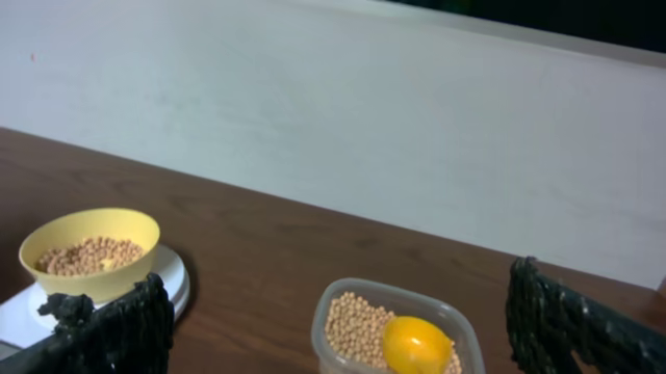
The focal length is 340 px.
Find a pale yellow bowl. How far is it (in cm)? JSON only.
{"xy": [109, 222], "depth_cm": 39.2}
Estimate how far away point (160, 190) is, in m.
0.620
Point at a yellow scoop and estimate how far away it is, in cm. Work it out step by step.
Position in the image: (417, 344)
Edges: (383, 345), (452, 345)
Size in the image = 452 - 383 = 69 px
Real size ≈ 6.6 cm
Distance from the camera = focal length · real size / size in the image = 340 · 6.6 / 69 = 32.5 cm
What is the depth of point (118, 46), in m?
0.610
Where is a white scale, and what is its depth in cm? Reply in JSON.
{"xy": [26, 326], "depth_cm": 31.1}
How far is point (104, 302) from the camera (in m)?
0.315
